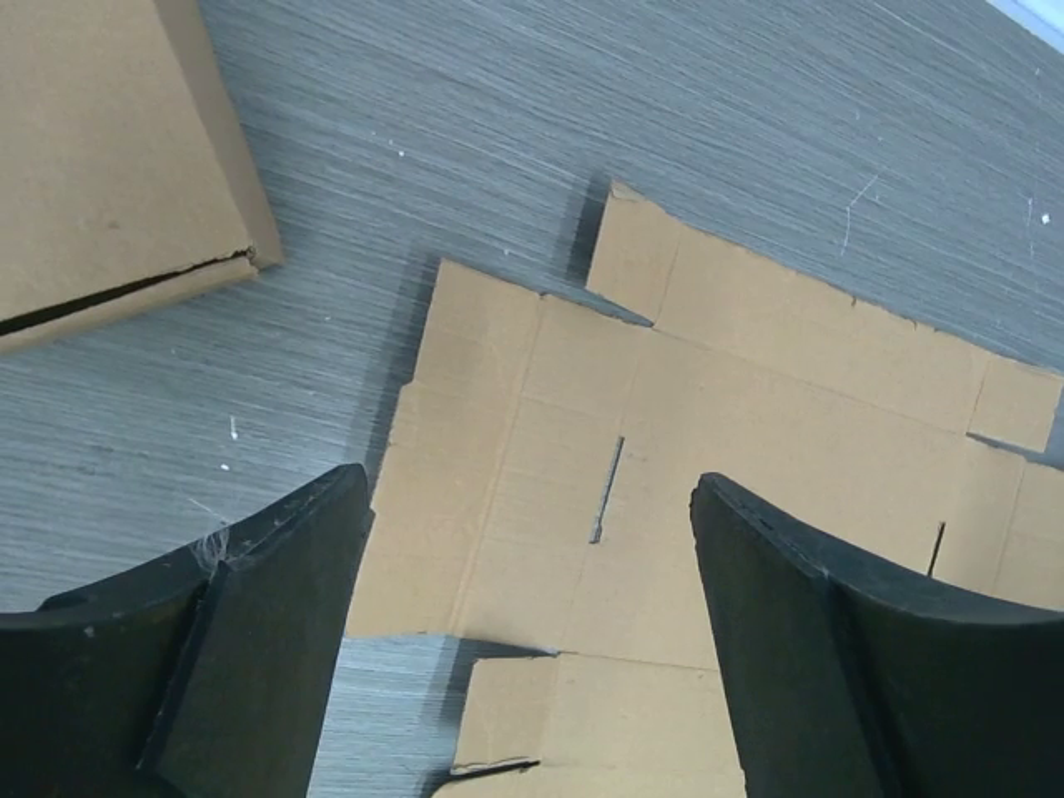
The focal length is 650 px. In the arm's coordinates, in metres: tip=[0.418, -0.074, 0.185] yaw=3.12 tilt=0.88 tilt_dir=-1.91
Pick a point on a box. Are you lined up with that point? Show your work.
Box: pixel (135, 208)
Going straight down, the gripper lands at: (399, 415)
Offset right in the picture ≈ -0.097 m
Offset up in the picture ≈ 0.075 m
Picture right, in the arm's axes = (cos(yaw), sin(yaw)) = (cos(3.12), sin(3.12)) = (-1.000, 0.022)
Picture up, in the arm's axes = (-sin(yaw), cos(yaw)) = (-0.022, -1.000)
Move = offset right × picture right + offset up × picture up = -0.097 × (-1.000, 0.022) + 0.075 × (-0.022, -1.000) = (0.095, -0.077) m
New position = tip + move = (0.418, -0.074) + (0.095, -0.077) = (0.513, -0.151) m
Length of the move = √(0.095² + (-0.077)²) = 0.122 m
Lined up (within 0.02 m)? 0.122 ≥ 0.02, so no
